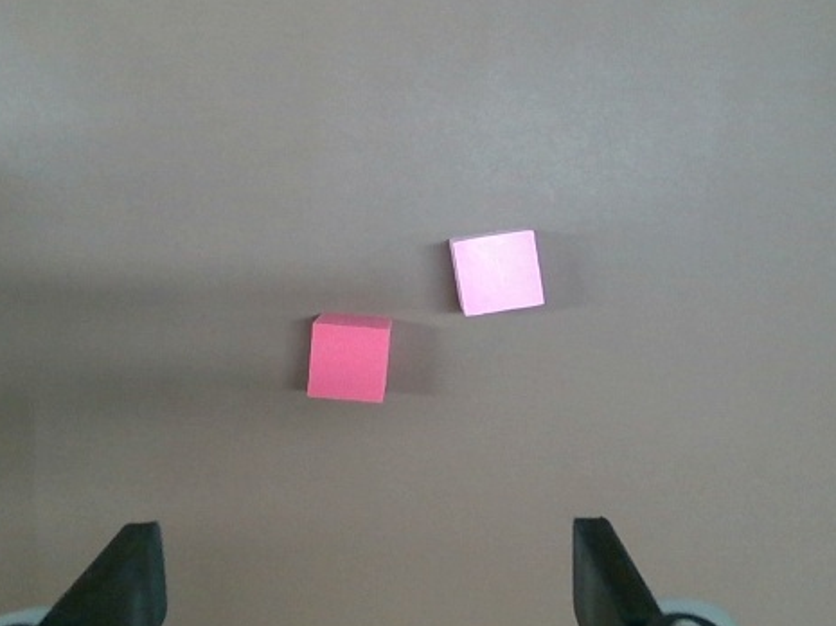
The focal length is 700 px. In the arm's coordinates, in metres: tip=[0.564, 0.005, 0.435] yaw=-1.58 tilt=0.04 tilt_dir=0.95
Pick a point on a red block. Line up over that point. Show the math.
Red block: at (353, 357)
Spot straight below the gripper: (416, 299)
Offset right in the picture ≈ -0.049 m
Offset up in the picture ≈ -0.037 m
Picture right, in the arm's axes = (cos(yaw), sin(yaw)) = (cos(-1.58), sin(-1.58)) = (-0.009, -1.000)
Picture up, in the arm's axes = (-sin(yaw), cos(yaw)) = (1.000, -0.009)
Move = offset right × picture right + offset up × picture up = -0.049 × (-0.009, -1.000) + (-0.037) × (1.000, -0.009) = (-0.037, 0.049) m
Target = tip + move = (0.564, 0.005) + (-0.037, 0.049) = (0.527, 0.054) m
Distance to move = √((-0.037)² + 0.049²) = 0.061 m
Lined up before moving (within 0.02 m)? 0.061 ≥ 0.02, so no
